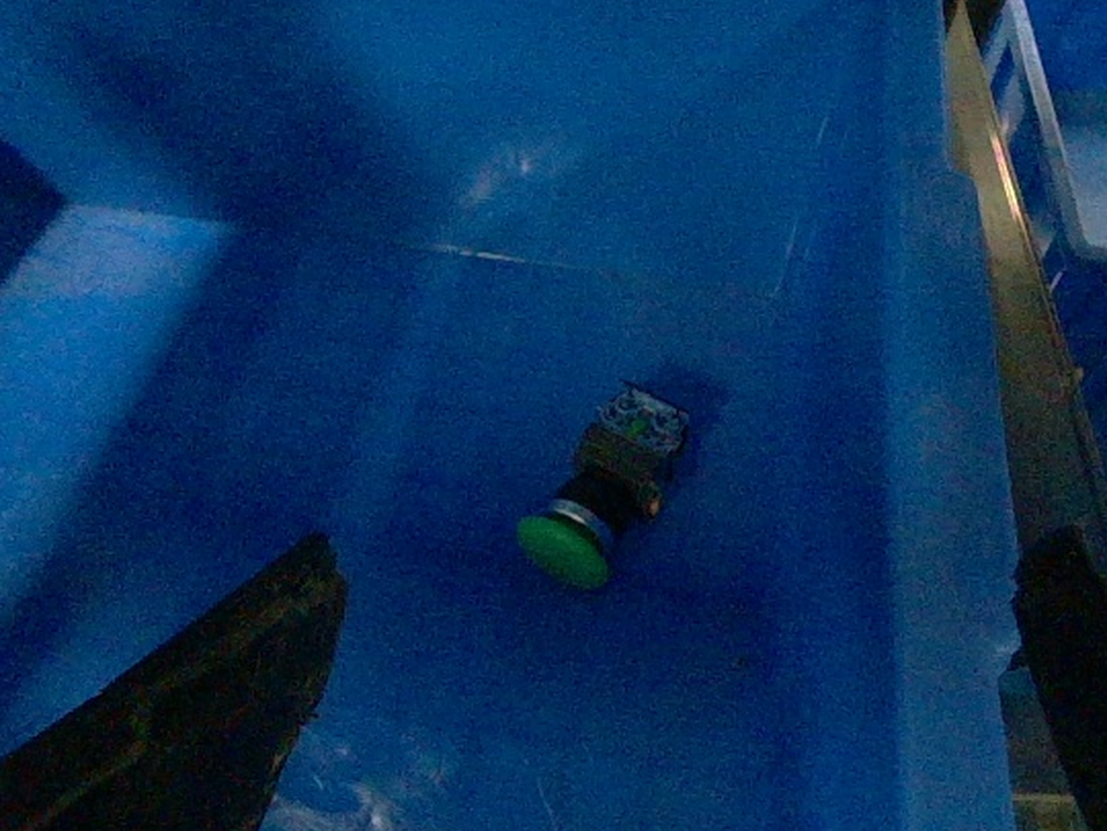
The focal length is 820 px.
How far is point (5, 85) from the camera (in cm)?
37.6
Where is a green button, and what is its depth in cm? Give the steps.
Pixel: (556, 544)
Edge pixels: (521, 521), (606, 581)
Size in the image = sqrt((606 - 521)^2 + (581 - 521)^2) = 104 px
Real size: about 3.8 cm
Distance from the camera = focal length * real size / size in the image = 820 * 3.8 / 104 = 30.0 cm
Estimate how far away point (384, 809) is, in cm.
27.0
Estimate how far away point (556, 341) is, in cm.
38.2
